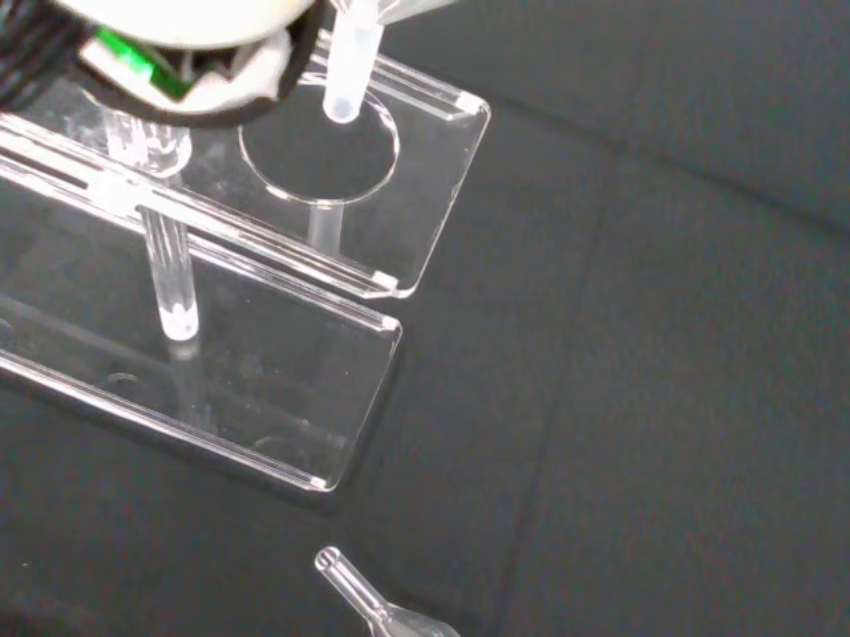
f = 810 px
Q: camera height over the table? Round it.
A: The camera is at 38 centimeters.
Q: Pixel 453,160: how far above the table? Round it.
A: Its height is 19 centimeters.
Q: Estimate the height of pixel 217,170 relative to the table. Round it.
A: It's 19 centimeters up.
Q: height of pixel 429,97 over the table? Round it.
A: Its height is 19 centimeters.
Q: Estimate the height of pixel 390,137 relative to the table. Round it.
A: It's 19 centimeters up.
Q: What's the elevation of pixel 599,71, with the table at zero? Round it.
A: Its height is 0 centimeters.
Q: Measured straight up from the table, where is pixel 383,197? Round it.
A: It's 19 centimeters up.
